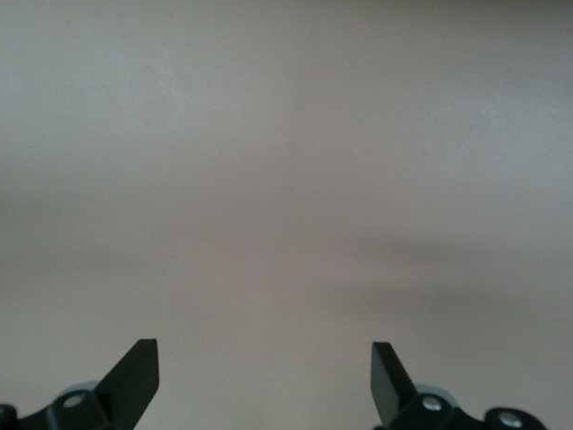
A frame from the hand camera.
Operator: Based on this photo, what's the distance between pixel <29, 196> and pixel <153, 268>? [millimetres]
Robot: 219mm or so.
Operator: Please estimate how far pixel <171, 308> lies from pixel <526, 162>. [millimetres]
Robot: Somewhere around 594mm.
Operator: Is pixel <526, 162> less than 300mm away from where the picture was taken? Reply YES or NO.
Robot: NO
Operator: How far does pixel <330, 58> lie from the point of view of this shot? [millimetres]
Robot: It's about 516mm away.
